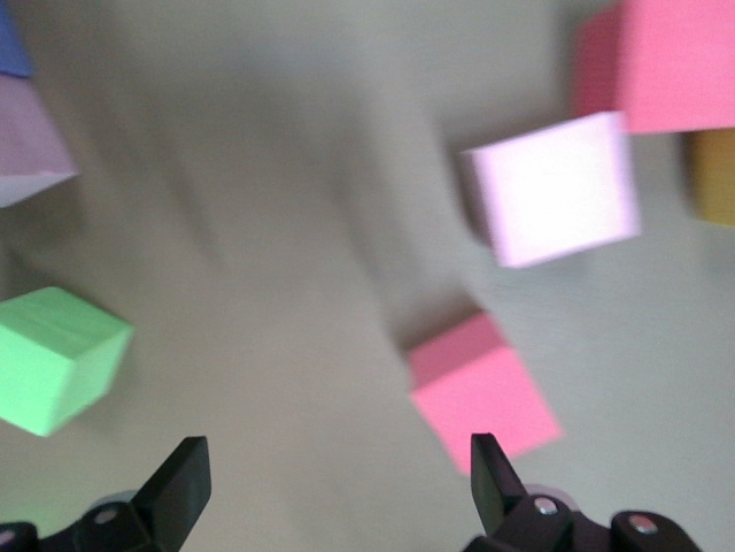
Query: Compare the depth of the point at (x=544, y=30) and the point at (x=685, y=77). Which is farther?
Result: It's the point at (x=544, y=30).
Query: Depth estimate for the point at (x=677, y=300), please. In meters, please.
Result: About 0.277m.
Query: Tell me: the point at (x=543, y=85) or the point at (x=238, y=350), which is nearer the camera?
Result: Closer: the point at (x=543, y=85)
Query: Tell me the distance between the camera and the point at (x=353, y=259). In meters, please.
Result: 0.282m from the camera.
